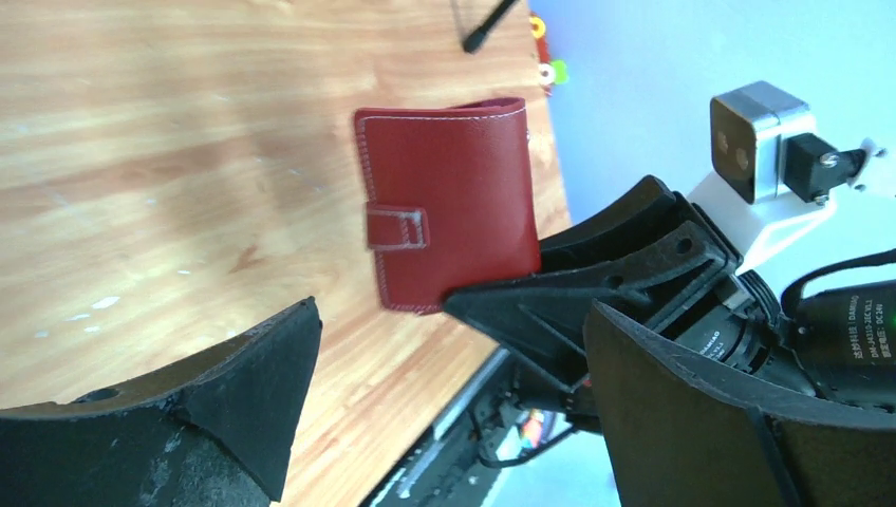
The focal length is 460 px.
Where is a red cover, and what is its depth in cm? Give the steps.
Position in the image: (452, 237)
Endpoints: (366, 214), (531, 197)
Size in pixels = sqrt((531 - 366)^2 + (214 - 197)^2) = 166 px
Real size ≈ 7.2 cm
Distance from the camera = focal length * real size / size in pixels = 460 * 7.2 / 166 = 20.0 cm
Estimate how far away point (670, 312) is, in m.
0.199
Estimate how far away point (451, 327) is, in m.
0.446
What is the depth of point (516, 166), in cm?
19.0
